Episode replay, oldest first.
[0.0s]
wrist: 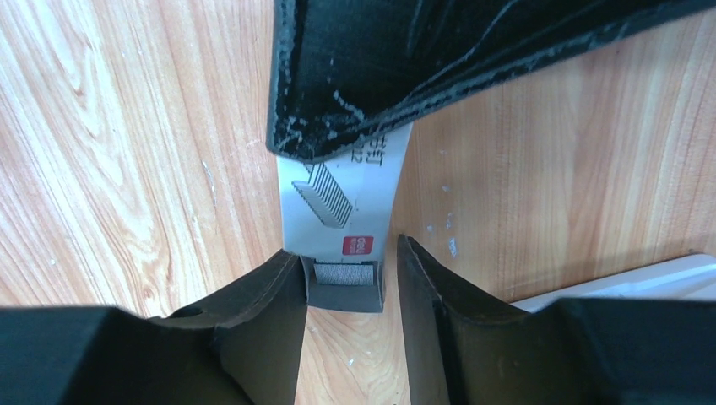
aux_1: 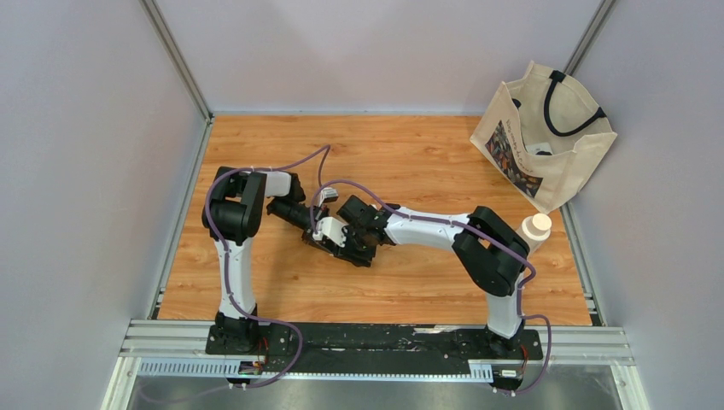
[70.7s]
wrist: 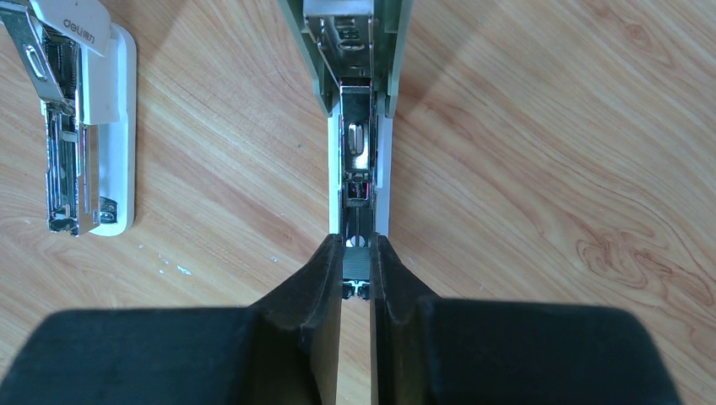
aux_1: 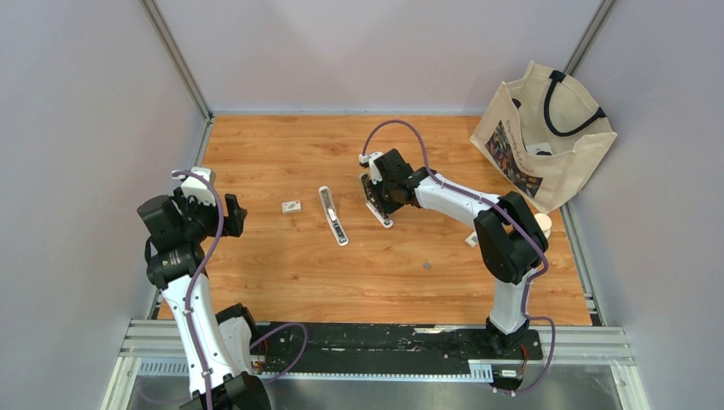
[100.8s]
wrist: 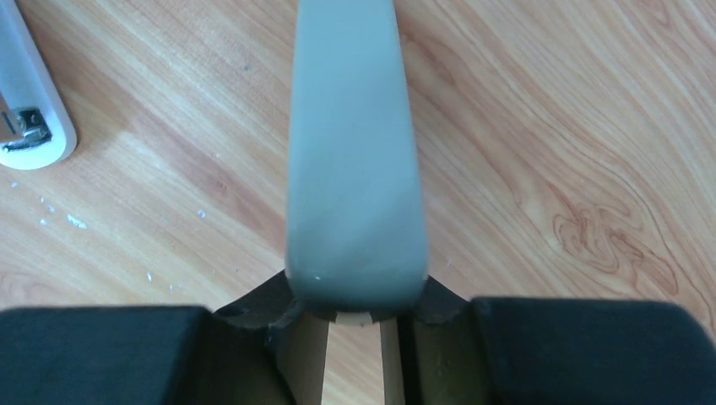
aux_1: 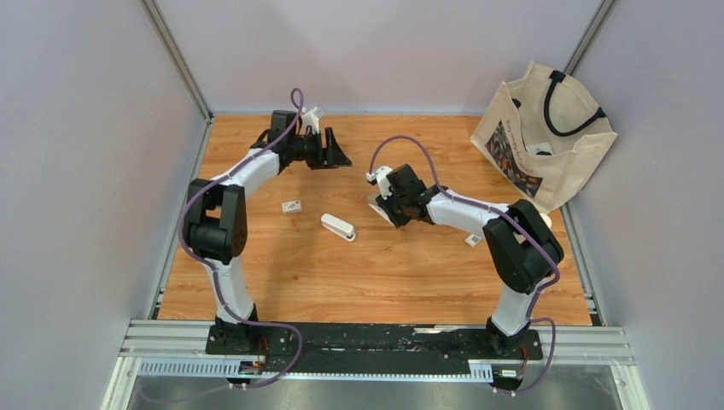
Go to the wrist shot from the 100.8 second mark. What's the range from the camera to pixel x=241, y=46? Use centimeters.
14.0
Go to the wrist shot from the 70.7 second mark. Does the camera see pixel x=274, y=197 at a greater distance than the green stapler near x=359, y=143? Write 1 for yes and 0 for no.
1
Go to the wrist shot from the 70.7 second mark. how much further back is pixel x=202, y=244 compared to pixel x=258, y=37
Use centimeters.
3.3
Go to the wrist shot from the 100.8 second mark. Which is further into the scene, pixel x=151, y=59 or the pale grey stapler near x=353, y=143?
pixel x=151, y=59
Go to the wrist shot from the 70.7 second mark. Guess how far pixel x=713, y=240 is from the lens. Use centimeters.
18.2
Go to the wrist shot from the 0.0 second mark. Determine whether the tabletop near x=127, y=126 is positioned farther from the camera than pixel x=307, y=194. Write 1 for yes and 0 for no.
1
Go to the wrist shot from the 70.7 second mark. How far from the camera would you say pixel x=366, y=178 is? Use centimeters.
15.0
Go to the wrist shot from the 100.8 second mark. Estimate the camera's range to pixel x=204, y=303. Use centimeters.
16.9
